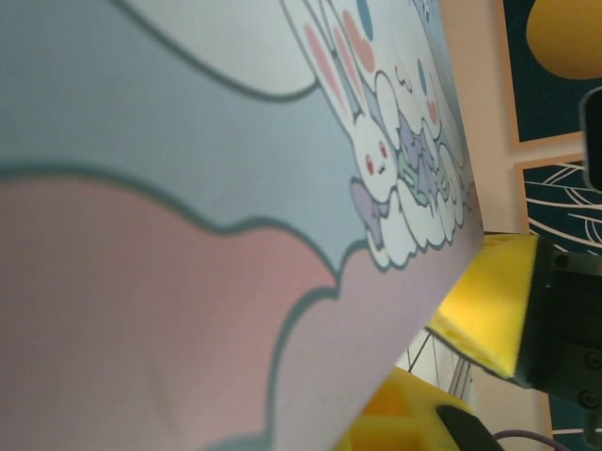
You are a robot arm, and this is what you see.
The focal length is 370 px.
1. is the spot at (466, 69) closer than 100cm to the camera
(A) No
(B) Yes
B
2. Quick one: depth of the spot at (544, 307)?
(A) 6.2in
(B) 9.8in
A
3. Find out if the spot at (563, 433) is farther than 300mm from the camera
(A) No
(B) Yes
B
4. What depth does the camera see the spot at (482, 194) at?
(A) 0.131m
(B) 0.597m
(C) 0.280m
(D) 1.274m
B
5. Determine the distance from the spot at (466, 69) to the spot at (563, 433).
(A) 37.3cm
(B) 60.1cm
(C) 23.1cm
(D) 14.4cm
B
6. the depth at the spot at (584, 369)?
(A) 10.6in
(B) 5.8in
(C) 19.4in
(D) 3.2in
B
